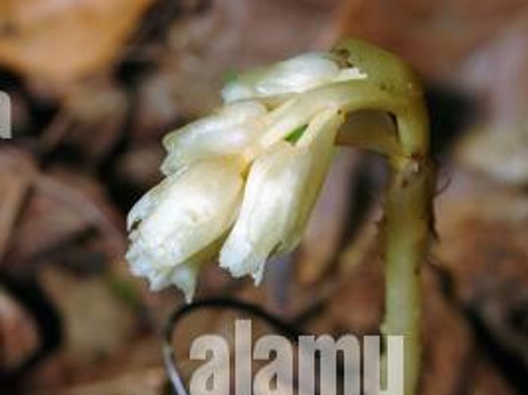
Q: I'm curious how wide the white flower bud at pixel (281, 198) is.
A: approximately 10 millimeters
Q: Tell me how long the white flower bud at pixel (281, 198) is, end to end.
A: approximately 27 millimeters
